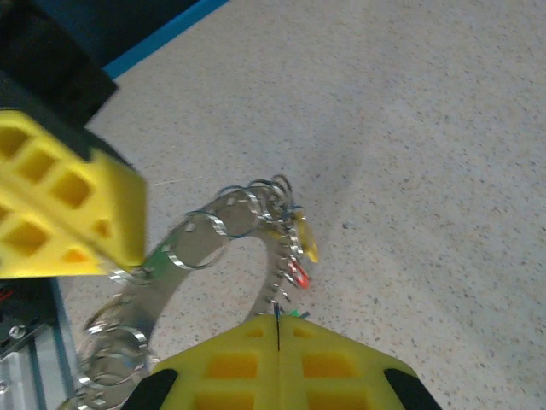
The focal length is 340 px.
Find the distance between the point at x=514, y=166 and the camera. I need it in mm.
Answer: About 291 mm
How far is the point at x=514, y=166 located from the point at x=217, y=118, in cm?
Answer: About 32.5 cm
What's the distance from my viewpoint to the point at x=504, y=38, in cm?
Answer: About 36.2 cm
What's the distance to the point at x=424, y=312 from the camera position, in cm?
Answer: About 25.6 cm
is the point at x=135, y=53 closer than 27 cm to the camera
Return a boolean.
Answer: False
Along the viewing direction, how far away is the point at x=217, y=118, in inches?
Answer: About 16.9 in
